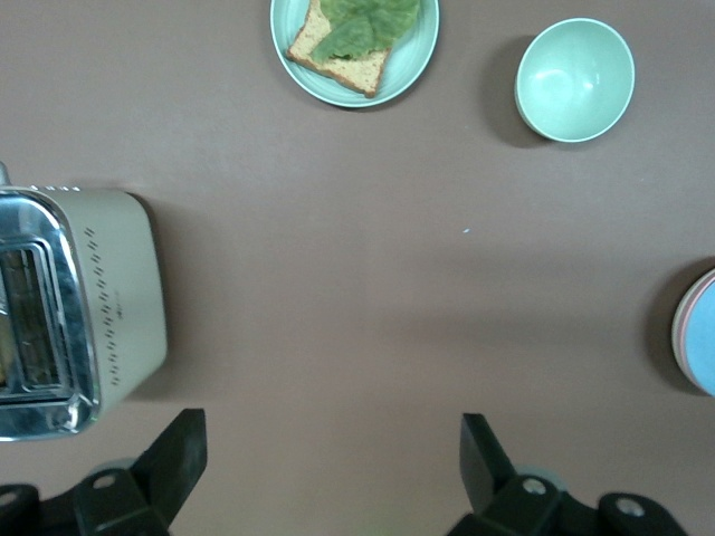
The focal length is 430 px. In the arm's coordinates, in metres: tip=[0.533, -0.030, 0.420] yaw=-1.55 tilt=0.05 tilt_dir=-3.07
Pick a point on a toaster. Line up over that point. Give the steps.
Toaster: pixel (83, 324)
Where the gripper would land: (352, 277)
Offset right in the image ~ -0.258 m
Offset up in the image ~ -0.017 m
Image right, in the arm's axes = (cos(yaw), sin(yaw)) = (cos(-1.55), sin(-1.55)) = (0.021, -1.000)
Image up, in the arm's axes = (-sin(yaw), cos(yaw)) = (1.000, 0.021)
Move = offset right * image right + offset up * image up = -0.258 * (0.021, -1.000) + (-0.017) * (1.000, 0.021) = (-0.022, 0.258) m
Target = tip + move = (0.533, -0.030) + (-0.022, 0.258) = (0.511, 0.228) m
Length of the move = sqrt((-0.022)**2 + 0.258**2) = 0.259 m
Already lined up (within 0.02 m)? 0.259 >= 0.02, so no
